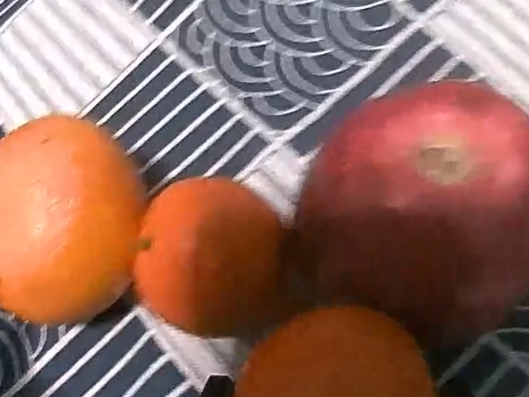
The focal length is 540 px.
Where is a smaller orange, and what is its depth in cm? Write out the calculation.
Location: (207, 267)
Edges: (204, 335), (214, 177)
Size in pixels = sqrt((214 - 204)**2 + (335 - 177)**2) = 158 px
Physical size ~ 4.2 cm
Distance = focal length * physical size / size in pixels = 540 * 4.2 / 158 = 14.4 cm
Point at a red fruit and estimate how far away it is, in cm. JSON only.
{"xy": [428, 209], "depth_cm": 11.3}
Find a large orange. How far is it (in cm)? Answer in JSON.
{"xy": [54, 201], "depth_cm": 12.8}
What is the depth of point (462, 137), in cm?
11.3
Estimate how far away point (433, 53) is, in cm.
18.4
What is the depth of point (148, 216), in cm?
13.9
